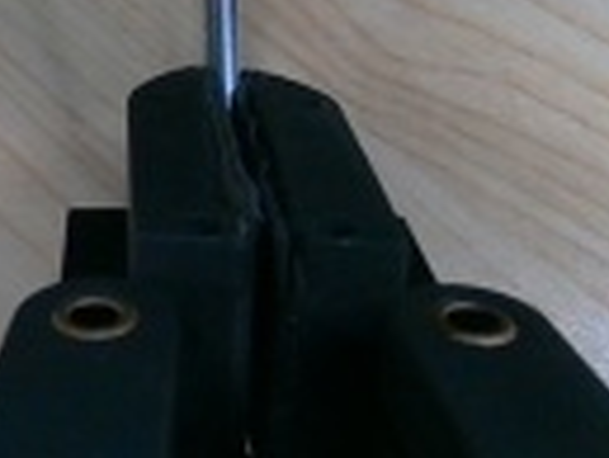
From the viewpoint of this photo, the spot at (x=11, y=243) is 10.9 centimetres away.
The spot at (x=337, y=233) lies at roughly 7.7 centimetres from the camera.
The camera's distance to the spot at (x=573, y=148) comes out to 12.6 centimetres.
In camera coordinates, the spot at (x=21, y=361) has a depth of 6.6 centimetres.
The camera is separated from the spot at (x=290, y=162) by 8.4 centimetres.
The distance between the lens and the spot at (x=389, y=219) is 7.9 centimetres.
